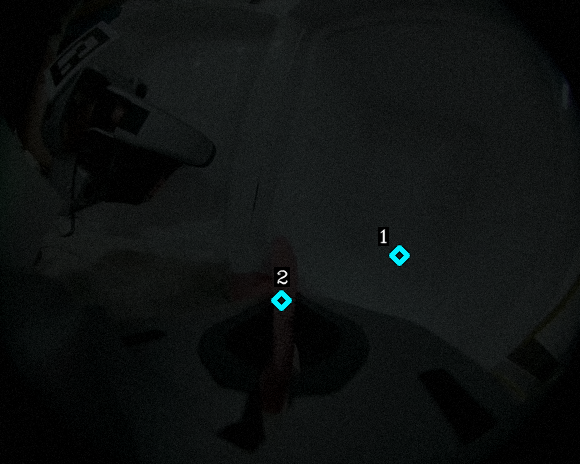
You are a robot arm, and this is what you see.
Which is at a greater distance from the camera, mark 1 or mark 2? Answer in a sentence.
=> Mark 1 is farther.
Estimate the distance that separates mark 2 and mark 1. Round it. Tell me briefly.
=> Roughly 22 centimetres in a straight line.
